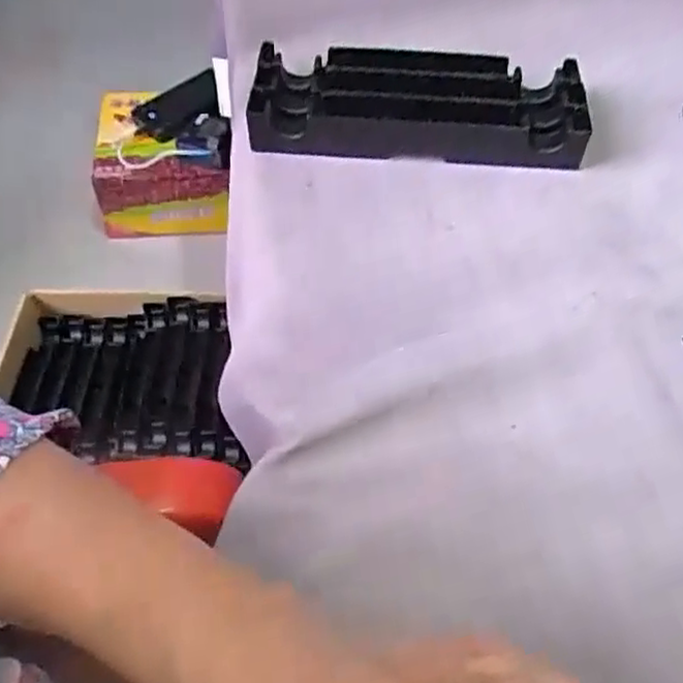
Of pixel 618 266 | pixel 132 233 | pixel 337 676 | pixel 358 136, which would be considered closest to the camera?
pixel 337 676

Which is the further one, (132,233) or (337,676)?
(132,233)

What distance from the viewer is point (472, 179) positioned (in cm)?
43.3

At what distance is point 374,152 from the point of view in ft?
1.429

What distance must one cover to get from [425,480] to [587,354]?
10.4 centimetres

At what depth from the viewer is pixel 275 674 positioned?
214 millimetres

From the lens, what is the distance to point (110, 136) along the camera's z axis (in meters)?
1.089

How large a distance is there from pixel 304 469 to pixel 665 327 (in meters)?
0.193

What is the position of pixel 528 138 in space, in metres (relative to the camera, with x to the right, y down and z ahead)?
(0.110, -0.119, 0.429)

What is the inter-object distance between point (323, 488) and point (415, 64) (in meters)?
0.273

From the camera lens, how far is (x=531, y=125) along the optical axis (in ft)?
1.409

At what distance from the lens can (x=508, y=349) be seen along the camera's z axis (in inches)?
13.63

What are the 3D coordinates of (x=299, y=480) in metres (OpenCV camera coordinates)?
(-0.018, 0.058, 0.310)

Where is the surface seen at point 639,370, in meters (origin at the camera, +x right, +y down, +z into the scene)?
(0.141, 0.014, 0.346)

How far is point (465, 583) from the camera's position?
0.953ft

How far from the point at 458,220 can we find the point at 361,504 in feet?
0.577

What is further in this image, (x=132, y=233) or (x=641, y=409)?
(x=132, y=233)

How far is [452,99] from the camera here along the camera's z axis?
1.416 ft

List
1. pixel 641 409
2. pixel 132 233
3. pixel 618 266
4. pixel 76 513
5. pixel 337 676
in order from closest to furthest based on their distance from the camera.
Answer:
pixel 337 676
pixel 76 513
pixel 641 409
pixel 618 266
pixel 132 233

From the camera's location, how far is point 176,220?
1111 millimetres

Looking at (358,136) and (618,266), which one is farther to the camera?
(358,136)

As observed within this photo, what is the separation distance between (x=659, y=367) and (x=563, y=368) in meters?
0.048

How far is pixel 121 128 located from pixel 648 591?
3.334ft
